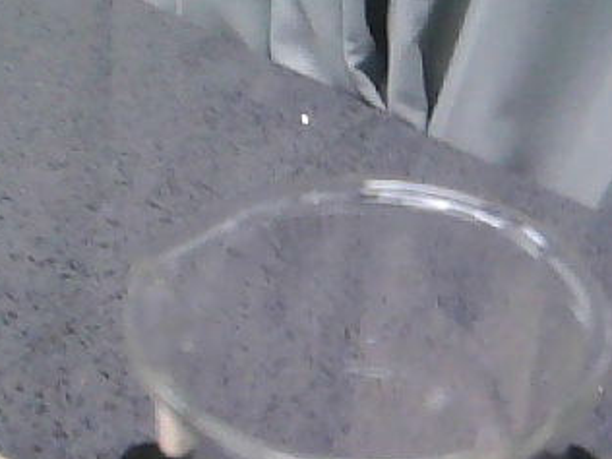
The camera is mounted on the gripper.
depth of the surface at 552,99: 20 inches.
viewer distance to the surface at 326,99: 22 inches.
closest to lens, the surface at 113,345 or the surface at 409,109: The surface at 113,345.
measured depth of the surface at 289,341: 5 inches.
3D dist the surface at 150,181 to the surface at 113,345: 5 inches.
the surface at 425,419 / the surface at 326,99 distance: 17 inches.
the surface at 425,419 depth from viewpoint: 5 inches.
depth reading for the surface at 150,181: 17 inches.
